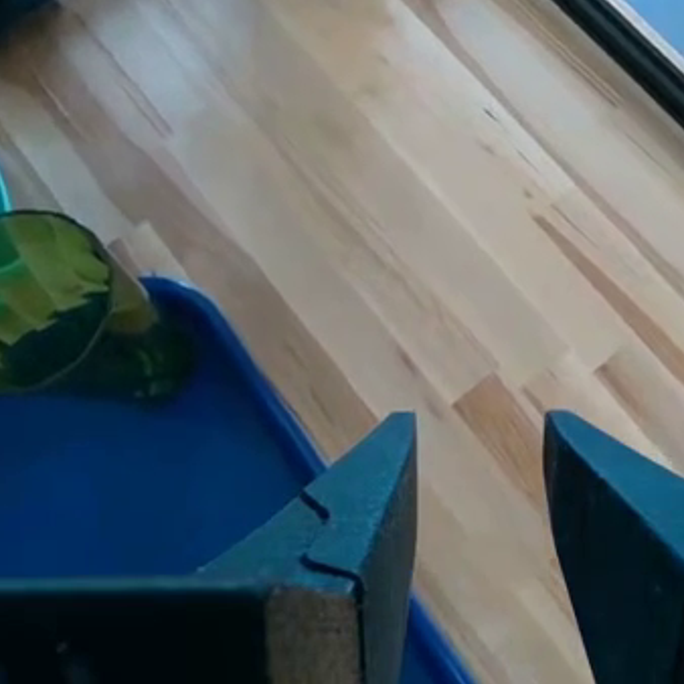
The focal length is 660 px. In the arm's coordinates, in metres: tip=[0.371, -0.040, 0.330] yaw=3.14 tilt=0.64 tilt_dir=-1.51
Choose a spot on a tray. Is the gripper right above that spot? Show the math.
Tray: at (5, 486)
Where the gripper would land: (463, 498)
Offset right in the image: about -0.308 m
Offset up in the image: about 0.006 m
Image right, in the arm's axes = (cos(yaw), sin(yaw)) = (cos(3.14), sin(3.14)) = (-1.000, 0.002)
Image up, in the arm's axes = (-sin(yaw), cos(yaw)) = (-0.002, -1.000)
Move = offset right * image right + offset up * image up = -0.308 * (-1.000, 0.002) + 0.006 * (-0.002, -1.000) = (0.308, -0.007) m
Goal = tip + move = (0.371, -0.040) + (0.308, -0.007) = (0.679, -0.047) m
Distance to move = sqrt(0.308^2 + (-0.007)^2) = 0.308 m
Lined up (within 0.02 m)? 0.308 >= 0.02, so no
